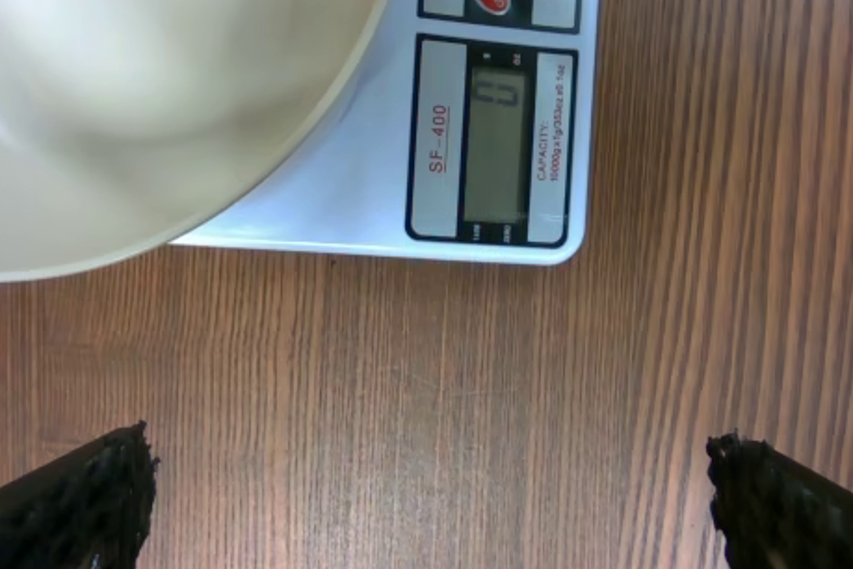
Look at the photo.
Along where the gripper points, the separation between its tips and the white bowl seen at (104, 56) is 11.5 centimeters.
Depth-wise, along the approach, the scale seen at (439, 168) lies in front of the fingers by 12.2 centimeters.
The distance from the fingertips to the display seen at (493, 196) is 12.1 centimeters.
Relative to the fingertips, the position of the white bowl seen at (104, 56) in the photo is higher.
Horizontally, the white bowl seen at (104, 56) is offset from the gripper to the left.
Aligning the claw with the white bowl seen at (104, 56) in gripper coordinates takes 10.2 centimeters left and 4.6 centimeters up.
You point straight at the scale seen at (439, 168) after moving 0.2 centimeters left and 0.9 centimeters up.
